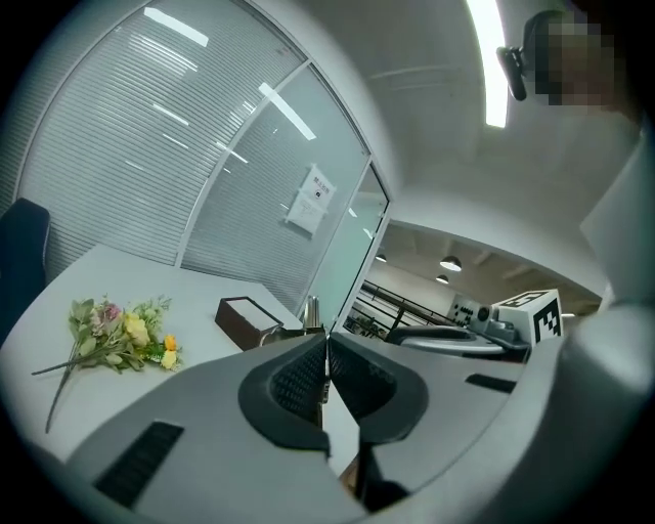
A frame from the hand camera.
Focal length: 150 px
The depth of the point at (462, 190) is 186 centimeters.
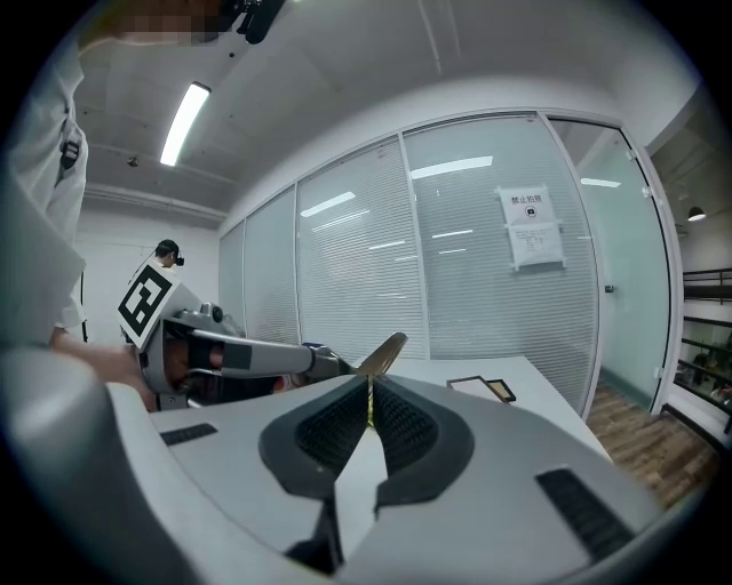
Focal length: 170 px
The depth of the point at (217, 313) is 15 centimeters.
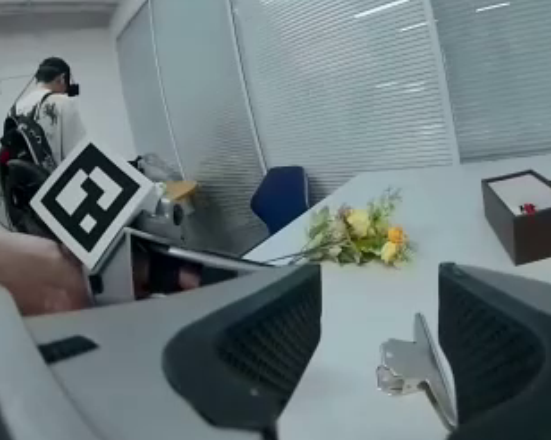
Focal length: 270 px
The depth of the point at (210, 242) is 270 centimeters.
